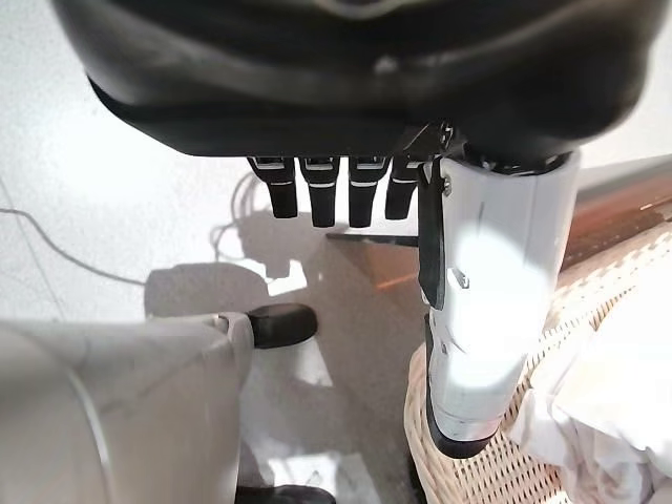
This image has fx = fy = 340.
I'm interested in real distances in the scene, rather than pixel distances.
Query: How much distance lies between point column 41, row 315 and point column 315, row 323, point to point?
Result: 39.9 cm
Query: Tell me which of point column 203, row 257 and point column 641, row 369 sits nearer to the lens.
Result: That would be point column 641, row 369.
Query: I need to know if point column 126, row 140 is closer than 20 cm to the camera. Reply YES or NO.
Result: NO.
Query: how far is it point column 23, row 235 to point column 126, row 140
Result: Best guess: 20.2 cm.
